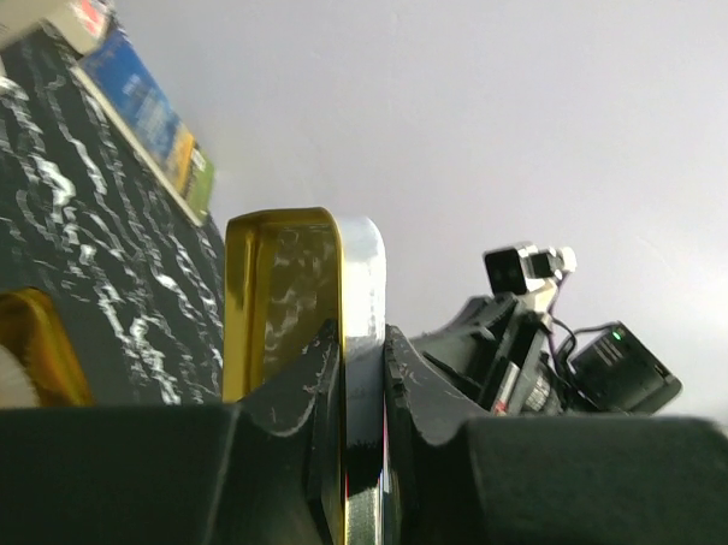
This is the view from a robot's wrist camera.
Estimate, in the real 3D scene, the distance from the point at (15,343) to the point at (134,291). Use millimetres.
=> That's roughly 163mm.
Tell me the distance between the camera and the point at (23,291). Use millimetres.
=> Close to 261mm.
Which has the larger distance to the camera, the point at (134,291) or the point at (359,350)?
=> Looks like the point at (134,291).
